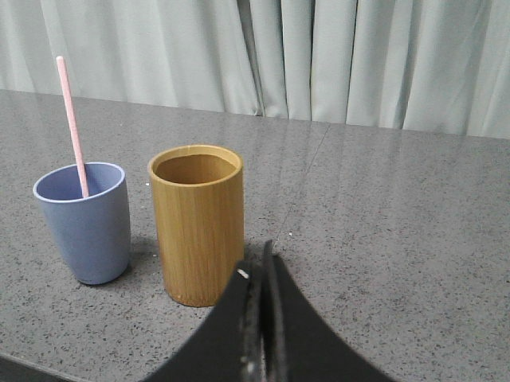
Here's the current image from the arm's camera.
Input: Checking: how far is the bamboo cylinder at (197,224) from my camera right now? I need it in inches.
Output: About 12.7 inches.
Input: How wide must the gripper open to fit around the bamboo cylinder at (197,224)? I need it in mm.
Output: About 77 millimetres.
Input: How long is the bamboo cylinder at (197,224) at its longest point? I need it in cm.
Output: About 15.1 centimetres.
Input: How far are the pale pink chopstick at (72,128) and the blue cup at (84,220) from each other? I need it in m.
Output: About 0.104 metres.
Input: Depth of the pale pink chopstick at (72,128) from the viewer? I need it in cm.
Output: About 39.3 centimetres.
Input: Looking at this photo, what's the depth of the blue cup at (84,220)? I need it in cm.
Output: About 34.6 centimetres.
